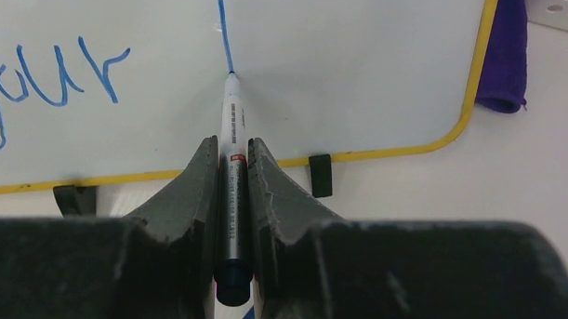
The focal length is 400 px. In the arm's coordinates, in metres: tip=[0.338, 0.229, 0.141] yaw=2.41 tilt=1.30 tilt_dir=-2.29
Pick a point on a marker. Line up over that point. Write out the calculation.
Marker: at (233, 246)
Where the gripper would land: (234, 145)
Gap right in the picture ~ 0.002 m
Gap up in the picture ~ -0.038 m
Picture right, in the arm's axes = (cos(yaw), sin(yaw)) = (cos(2.41), sin(2.41)) = (-0.744, 0.668)
Picture up, in the arm's axes = (-sin(yaw), cos(yaw)) = (-0.668, -0.744)
Move = gap right * picture right + gap up * picture up = 0.002 * (-0.744, 0.668) + (-0.038) * (-0.668, -0.744) = (0.024, 0.030) m
New position = tip + move = (0.338, 0.229) + (0.024, 0.030) = (0.362, 0.259) m
Length of the move = sqrt(0.024**2 + 0.030**2) = 0.038 m
Lined up before the move (within 0.02 m)? 0.038 >= 0.02, so no
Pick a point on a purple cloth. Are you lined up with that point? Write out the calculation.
Purple cloth: at (502, 82)
Where the gripper would land: (234, 145)
Gap right in the picture ~ 0.178 m
Gap up in the picture ~ 0.077 m
Picture right, in the arm's axes = (cos(yaw), sin(yaw)) = (cos(2.41), sin(2.41)) = (-0.744, 0.668)
Picture up, in the arm's axes = (-sin(yaw), cos(yaw)) = (-0.668, -0.744)
Move = gap right * picture right + gap up * picture up = 0.178 * (-0.744, 0.668) + 0.077 * (-0.668, -0.744) = (-0.184, 0.062) m
New position = tip + move = (0.338, 0.229) + (-0.184, 0.062) = (0.154, 0.291) m
Length of the move = sqrt((-0.184)**2 + 0.062**2) = 0.194 m
Lined up (within 0.02 m)? 0.194 >= 0.02, so no
